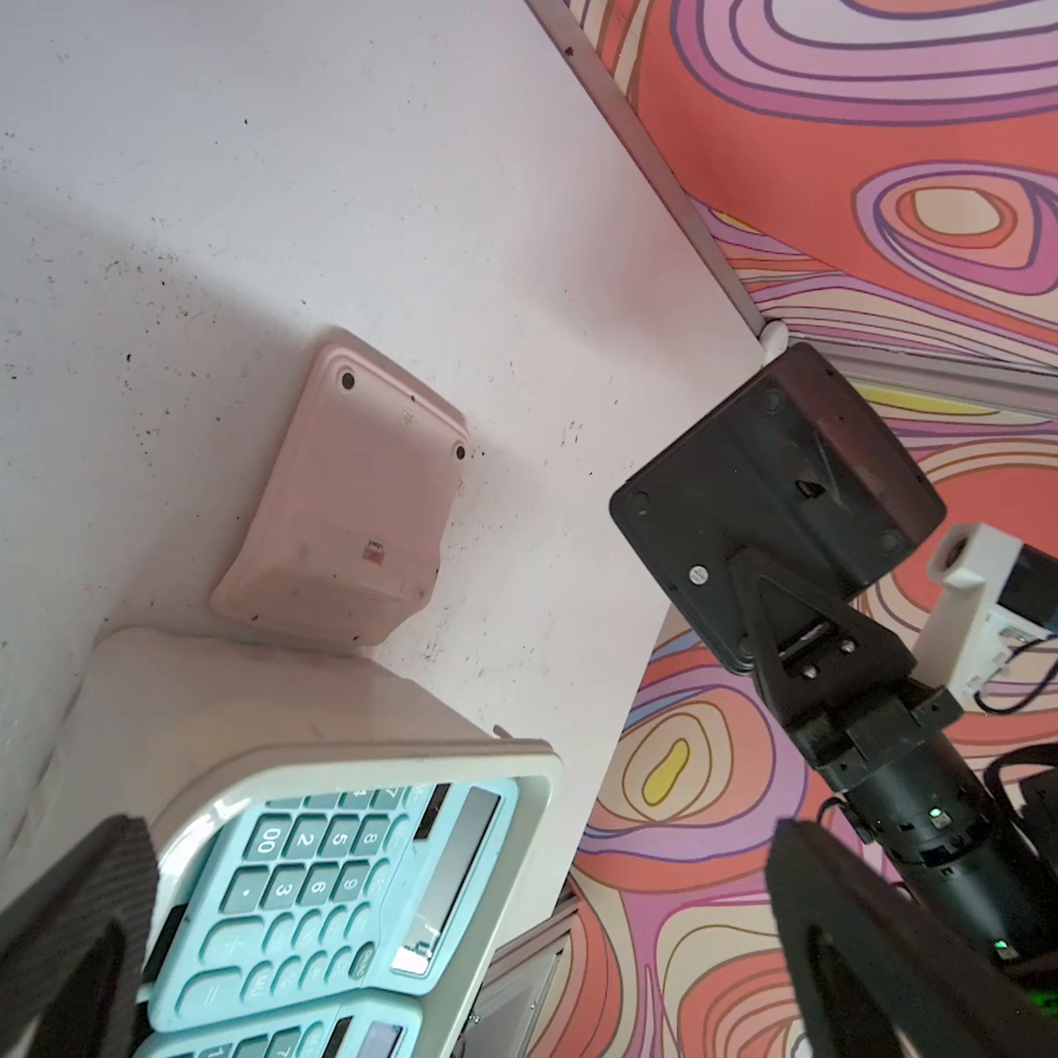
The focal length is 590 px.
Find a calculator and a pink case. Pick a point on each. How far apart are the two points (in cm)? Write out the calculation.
Calculator: pixel (338, 883), depth: about 26.5 cm
Pink case: pixel (338, 563), depth: about 30.6 cm
Gap across the image: about 13.2 cm
Depth gap = 30.6 - 26.5 = 4.1 cm
Distance = sqrt(gap across the image^2 + depth gap^2) = sqrt(13.2^2 + 4.1^2) = 13.8 cm
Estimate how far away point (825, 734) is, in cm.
28.7
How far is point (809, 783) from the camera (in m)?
0.653
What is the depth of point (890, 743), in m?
0.273
